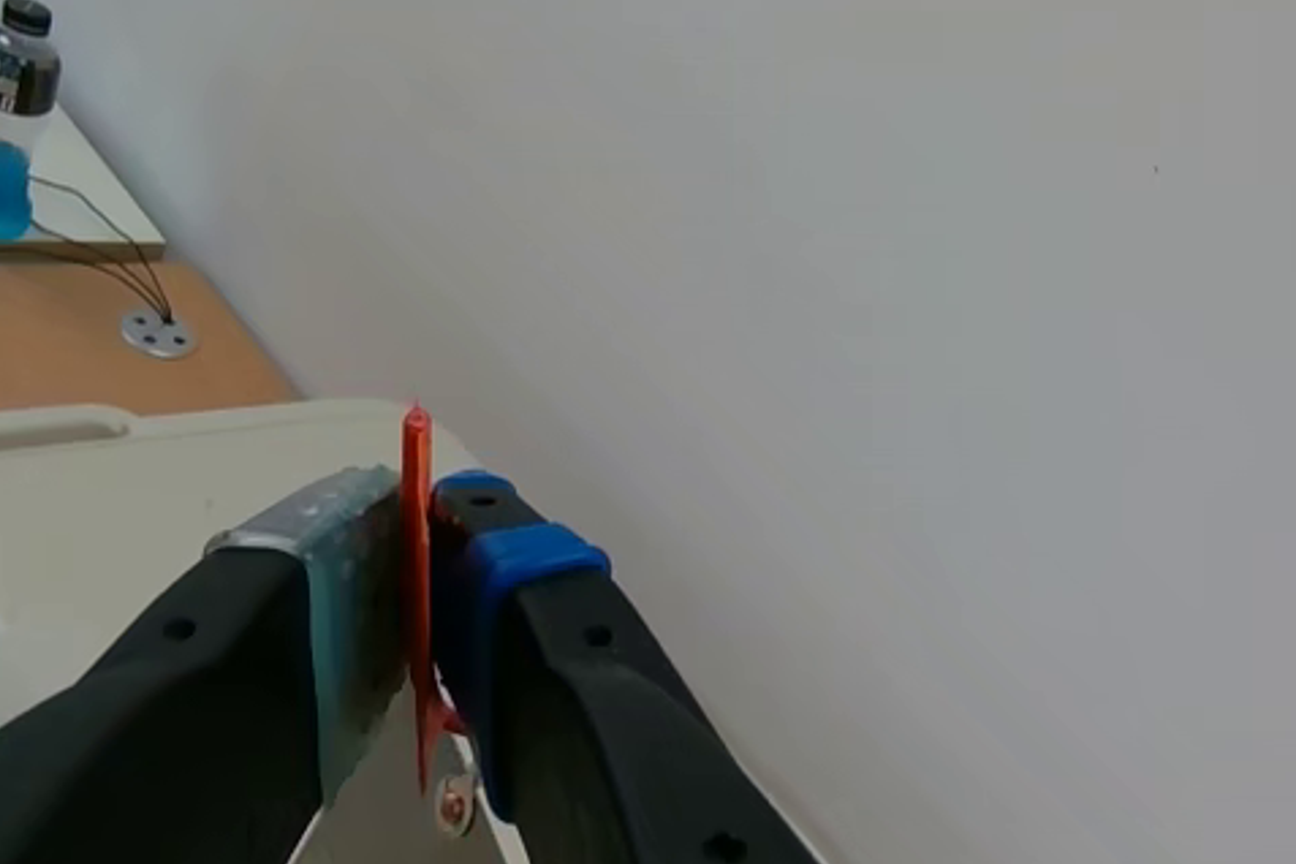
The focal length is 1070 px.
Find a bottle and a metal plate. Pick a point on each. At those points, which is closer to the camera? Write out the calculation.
Bottle: at (14, 80), depth: about 93.4 cm
Metal plate: at (161, 338), depth: about 103.6 cm
Comparison: 93.4 < 103.6
Closer to the camera: bottle
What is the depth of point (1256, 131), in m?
0.513
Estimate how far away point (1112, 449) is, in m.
0.579
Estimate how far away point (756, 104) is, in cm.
68.6
